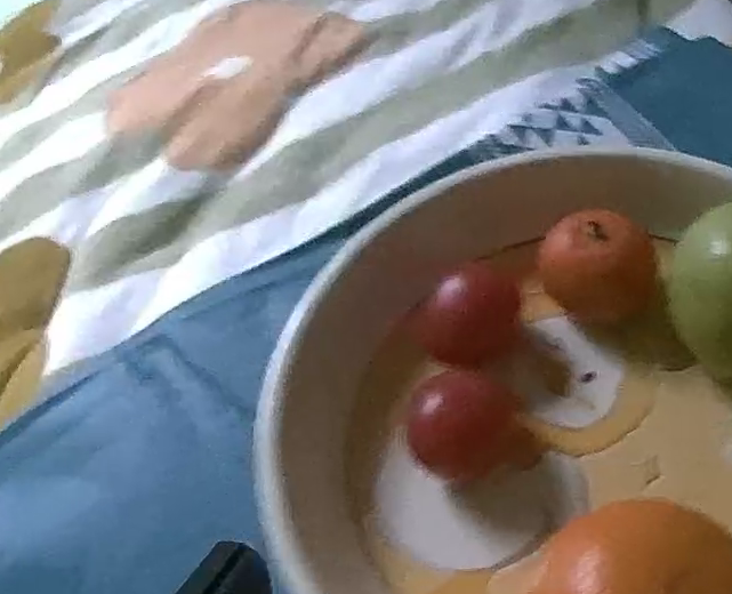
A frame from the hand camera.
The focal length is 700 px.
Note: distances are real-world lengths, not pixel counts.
**Question:** Based on this photo, what's the distance between pixel (723, 361) and pixel (39, 122)?
**Answer:** Approx. 0.810 m.

**Question:** How long would a straight line from pixel (488, 344) to pixel (611, 452) be?
**Answer:** Approx. 0.051 m.

**Question:** How much distance lies between pixel (273, 455) and pixel (224, 559), point to point?
**Answer:** Approx. 0.091 m.

**Question:** Which has the lower depth value, pixel (488, 344) or pixel (723, 361)?
**Answer:** Pixel (723, 361).

**Question:** Can you tell how far pixel (218, 558) is from the camera?
**Answer:** Approx. 0.102 m.

**Question:** What's the depth of pixel (39, 122) in this frame?
**Answer:** Approx. 0.772 m.

**Question:** If I'm looking through this camera, how far away is pixel (224, 559)?
**Answer:** Approx. 0.101 m.

**Question:** What distance separates pixel (273, 455) from the camera?
**Answer:** Approx. 0.192 m.

